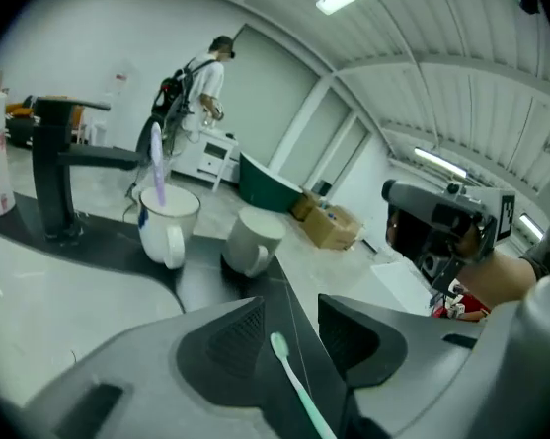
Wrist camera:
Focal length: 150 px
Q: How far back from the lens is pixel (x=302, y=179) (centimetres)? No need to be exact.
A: 338 centimetres
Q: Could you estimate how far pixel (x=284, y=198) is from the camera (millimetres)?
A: 2549 millimetres
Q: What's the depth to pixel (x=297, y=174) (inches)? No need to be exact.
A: 128 inches
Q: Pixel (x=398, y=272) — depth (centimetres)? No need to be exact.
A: 136 centimetres
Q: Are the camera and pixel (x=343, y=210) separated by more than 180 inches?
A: nope
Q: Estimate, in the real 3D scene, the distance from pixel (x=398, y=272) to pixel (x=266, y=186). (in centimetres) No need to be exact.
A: 212 centimetres
